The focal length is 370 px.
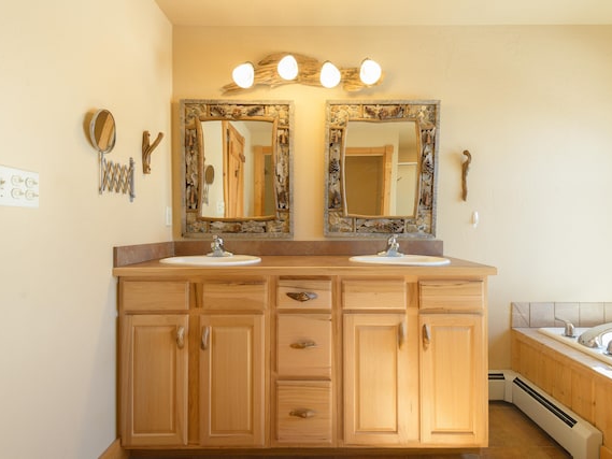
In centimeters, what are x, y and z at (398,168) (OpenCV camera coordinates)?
(54, -36, 216)

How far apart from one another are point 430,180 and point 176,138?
1511mm

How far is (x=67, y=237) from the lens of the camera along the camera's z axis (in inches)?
51.2

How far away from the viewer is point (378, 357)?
5.18 ft

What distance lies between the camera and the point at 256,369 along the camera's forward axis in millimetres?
1580

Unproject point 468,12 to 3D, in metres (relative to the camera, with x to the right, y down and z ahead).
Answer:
(0.90, -1.20, 2.05)

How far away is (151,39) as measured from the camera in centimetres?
195

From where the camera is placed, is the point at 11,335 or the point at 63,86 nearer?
the point at 11,335

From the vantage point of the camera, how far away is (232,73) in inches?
84.3

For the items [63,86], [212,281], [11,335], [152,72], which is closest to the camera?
[11,335]

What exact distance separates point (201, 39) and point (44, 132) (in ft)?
4.35

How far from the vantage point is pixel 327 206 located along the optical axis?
85.9 inches

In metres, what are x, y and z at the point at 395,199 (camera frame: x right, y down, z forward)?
(0.52, -0.18, 2.16)

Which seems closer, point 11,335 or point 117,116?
point 11,335

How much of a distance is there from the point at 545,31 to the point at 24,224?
273 centimetres

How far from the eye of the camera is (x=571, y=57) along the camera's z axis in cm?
216

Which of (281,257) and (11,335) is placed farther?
(281,257)

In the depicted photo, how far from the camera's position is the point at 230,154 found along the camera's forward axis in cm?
220

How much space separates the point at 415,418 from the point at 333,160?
138 cm

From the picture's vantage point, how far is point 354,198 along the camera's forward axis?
2170mm

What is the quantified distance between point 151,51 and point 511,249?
2294mm

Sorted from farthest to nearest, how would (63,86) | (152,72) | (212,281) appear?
(152,72)
(212,281)
(63,86)

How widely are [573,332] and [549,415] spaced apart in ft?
1.55
